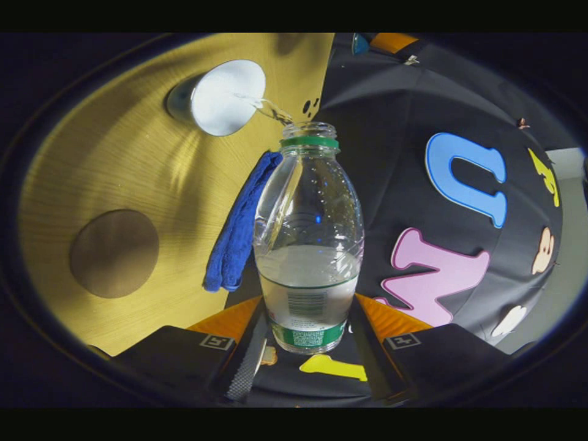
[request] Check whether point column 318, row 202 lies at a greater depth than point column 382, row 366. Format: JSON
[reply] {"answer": true}
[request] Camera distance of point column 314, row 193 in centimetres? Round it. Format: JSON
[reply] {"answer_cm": 10}
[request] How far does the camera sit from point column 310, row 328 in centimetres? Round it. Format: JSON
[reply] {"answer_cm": 11}
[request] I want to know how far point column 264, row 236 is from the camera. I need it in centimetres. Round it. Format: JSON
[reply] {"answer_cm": 10}
